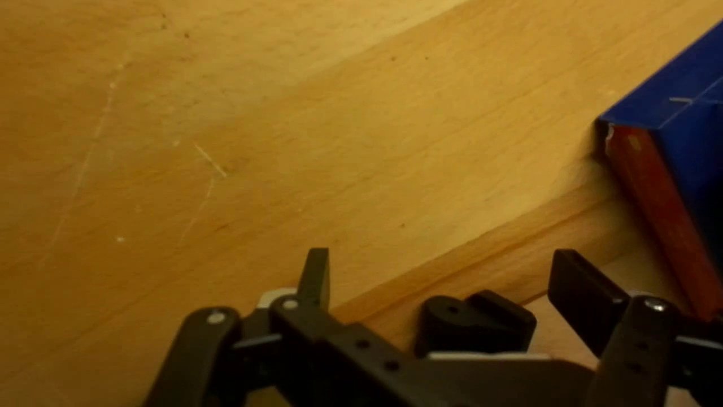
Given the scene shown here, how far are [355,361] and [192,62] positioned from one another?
120mm

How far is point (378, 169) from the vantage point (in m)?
0.17

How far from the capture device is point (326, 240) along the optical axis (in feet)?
0.59

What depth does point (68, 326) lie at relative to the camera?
0.561ft

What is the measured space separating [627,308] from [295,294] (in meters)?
0.09

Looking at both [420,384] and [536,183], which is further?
[536,183]

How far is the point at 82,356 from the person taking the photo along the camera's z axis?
17.6 cm

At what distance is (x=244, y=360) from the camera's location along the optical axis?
0.362 ft

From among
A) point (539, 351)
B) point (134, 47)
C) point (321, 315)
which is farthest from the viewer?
point (539, 351)

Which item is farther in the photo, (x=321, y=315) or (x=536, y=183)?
(x=536, y=183)

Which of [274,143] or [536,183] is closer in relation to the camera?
[274,143]

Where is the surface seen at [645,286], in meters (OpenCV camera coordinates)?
(0.151, 0.043, 0.222)

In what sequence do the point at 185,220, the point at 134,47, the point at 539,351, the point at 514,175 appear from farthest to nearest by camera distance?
the point at 539,351, the point at 514,175, the point at 185,220, the point at 134,47

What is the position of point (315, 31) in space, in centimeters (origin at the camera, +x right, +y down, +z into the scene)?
(-1.8, -6.4, 15.2)

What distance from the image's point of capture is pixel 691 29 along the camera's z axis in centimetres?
17.8

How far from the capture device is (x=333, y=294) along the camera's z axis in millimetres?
189

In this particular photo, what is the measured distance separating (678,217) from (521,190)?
2.74 inches

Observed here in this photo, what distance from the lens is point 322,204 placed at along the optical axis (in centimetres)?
17.5

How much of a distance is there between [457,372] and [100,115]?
5.72 inches

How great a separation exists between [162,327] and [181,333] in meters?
0.09

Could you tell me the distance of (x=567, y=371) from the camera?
0.09 m

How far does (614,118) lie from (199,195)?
6.91 inches

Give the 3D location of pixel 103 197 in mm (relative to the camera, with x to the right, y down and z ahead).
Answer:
(-99, -3, 157)
